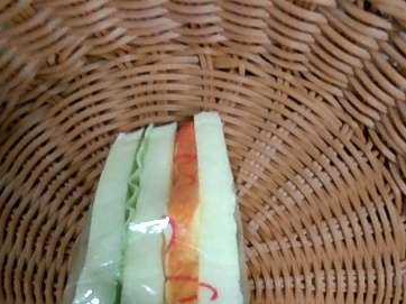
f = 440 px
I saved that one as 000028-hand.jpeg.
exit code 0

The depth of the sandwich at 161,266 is 13.7 cm.
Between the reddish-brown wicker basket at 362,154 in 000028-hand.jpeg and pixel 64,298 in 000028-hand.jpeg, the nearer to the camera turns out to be pixel 64,298 in 000028-hand.jpeg.
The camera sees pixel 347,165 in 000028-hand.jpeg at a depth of 20.1 cm.
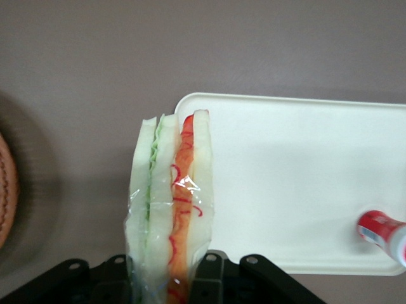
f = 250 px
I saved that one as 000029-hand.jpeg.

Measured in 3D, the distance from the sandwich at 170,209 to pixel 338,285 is 40.8 cm.
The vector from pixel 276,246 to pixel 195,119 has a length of 29.6 cm.
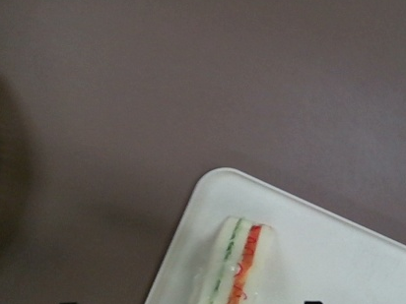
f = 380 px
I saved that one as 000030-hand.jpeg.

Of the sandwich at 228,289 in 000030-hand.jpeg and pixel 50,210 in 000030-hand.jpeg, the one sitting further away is pixel 50,210 in 000030-hand.jpeg.
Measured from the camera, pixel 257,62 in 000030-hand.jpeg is 40.1 cm away.
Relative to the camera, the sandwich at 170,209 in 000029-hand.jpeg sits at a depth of 12.3 cm.
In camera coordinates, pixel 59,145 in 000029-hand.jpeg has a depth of 36.1 cm.
